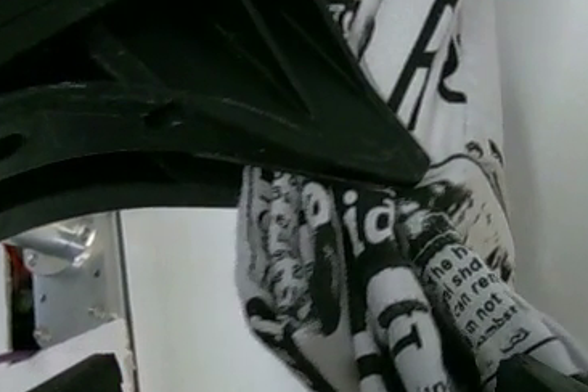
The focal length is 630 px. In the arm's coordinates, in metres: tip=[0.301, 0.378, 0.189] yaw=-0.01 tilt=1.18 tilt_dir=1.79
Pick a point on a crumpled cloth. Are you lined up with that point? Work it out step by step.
Crumpled cloth: at (418, 320)
Spot straight below the gripper: (306, 371)
Gap right in the picture: about 0.027 m
Gap up in the picture: about 0.009 m
Picture right, in the arm's axes = (cos(yaw), sin(yaw)) = (cos(-0.01), sin(-0.01)) = (1.000, -0.010)
Picture up, in the arm's axes = (-sin(yaw), cos(yaw)) = (0.010, 1.000)
Move = gap right * picture right + gap up * picture up = 0.027 * (1.000, -0.010) + 0.009 * (0.010, 1.000) = (0.027, 0.009) m
Goal = tip + move = (0.301, 0.378) + (0.027, 0.009) = (0.328, 0.387) m
Length of the move = sqrt(0.027^2 + 0.009^2) = 0.028 m
Lined up (within 0.02 m)? 0.028 >= 0.02, so no
